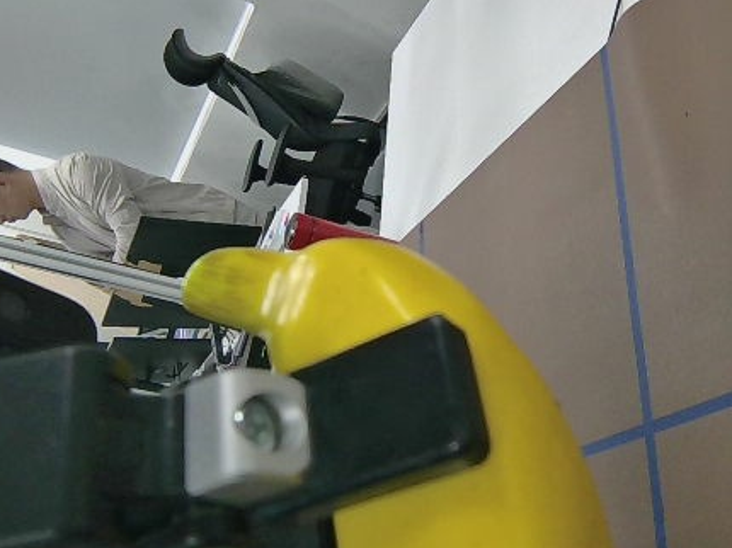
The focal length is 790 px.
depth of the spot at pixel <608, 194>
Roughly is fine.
About 72 centimetres.
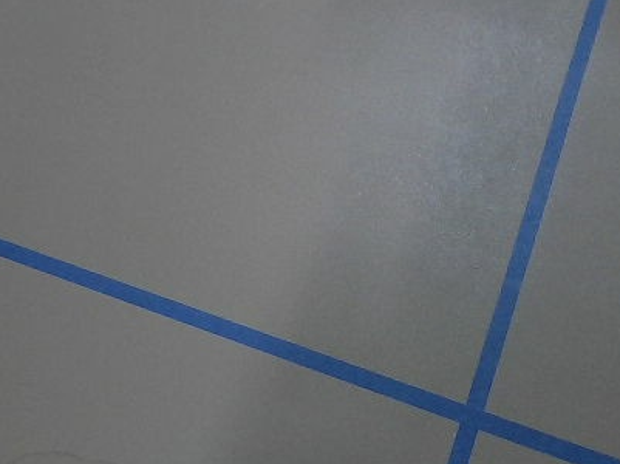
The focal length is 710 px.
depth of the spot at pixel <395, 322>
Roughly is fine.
About 40 centimetres.
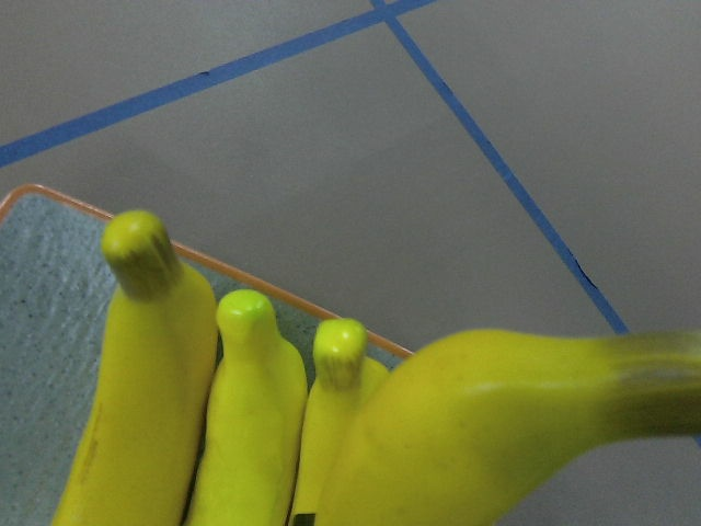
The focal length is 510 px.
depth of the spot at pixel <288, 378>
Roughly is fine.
About 16 centimetres.
